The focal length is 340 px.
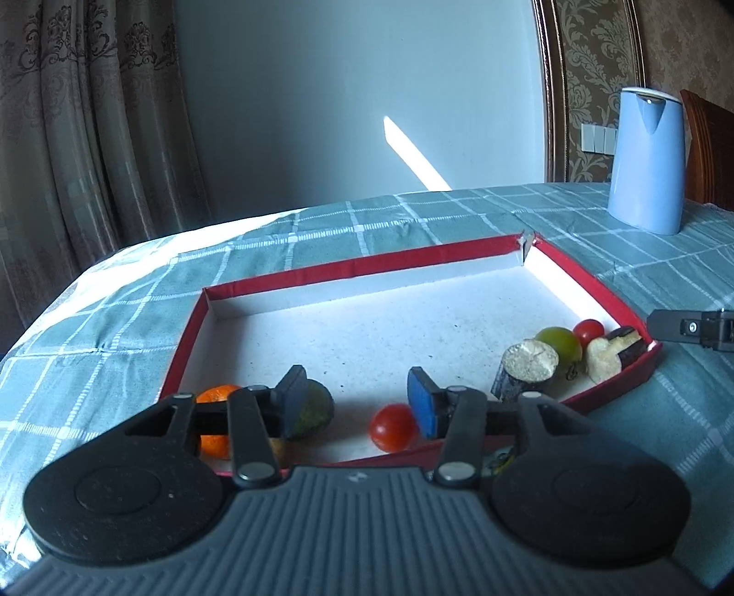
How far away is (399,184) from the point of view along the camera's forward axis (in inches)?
42.99

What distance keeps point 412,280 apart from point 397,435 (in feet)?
0.581

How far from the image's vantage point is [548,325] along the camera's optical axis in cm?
24.0

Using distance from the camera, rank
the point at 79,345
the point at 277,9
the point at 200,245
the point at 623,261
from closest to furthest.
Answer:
the point at 79,345
the point at 623,261
the point at 200,245
the point at 277,9

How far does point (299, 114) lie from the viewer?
3.340 ft

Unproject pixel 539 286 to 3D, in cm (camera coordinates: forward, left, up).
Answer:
(28.7, -17.0, 0.4)

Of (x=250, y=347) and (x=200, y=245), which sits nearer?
(x=250, y=347)

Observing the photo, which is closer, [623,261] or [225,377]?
[225,377]

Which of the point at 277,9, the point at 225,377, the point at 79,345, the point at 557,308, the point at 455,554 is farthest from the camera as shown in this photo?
the point at 277,9

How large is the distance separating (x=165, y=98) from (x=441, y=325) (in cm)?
125.0

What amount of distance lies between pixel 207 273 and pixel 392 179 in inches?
32.75

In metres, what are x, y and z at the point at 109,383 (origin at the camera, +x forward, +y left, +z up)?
(0.228, 0.211, -0.079)

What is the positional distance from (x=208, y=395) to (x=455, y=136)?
3.450 feet

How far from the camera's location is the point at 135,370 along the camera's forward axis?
0.790 ft

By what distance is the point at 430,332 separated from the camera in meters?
0.250

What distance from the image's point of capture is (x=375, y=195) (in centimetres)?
112.0

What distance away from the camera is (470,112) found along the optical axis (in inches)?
36.37

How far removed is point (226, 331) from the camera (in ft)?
0.905

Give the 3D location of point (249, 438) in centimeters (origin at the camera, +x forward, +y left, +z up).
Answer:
(7.2, 2.5, -3.5)

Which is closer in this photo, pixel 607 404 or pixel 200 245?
pixel 607 404

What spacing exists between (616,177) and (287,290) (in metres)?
0.544

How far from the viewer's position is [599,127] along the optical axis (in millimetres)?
772

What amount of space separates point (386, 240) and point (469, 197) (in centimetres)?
24.2
